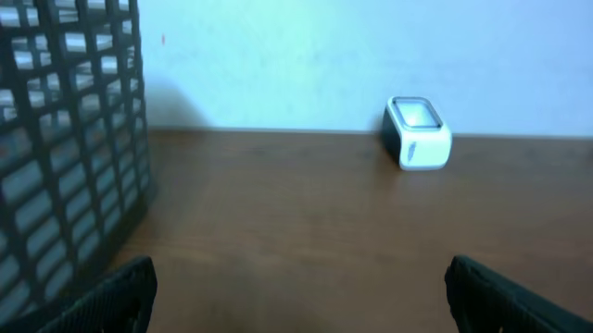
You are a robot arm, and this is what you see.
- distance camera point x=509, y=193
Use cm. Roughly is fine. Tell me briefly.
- It's 46 cm away.
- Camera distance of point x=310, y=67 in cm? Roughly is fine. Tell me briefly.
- Its depth is about 56 cm.
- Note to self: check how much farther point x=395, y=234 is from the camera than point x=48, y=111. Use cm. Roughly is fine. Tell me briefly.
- By about 17 cm.
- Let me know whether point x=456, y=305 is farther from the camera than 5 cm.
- yes
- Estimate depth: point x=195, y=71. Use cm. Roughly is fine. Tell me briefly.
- It's 55 cm away.
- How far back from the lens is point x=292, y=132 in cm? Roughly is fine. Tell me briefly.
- 62 cm from the camera.
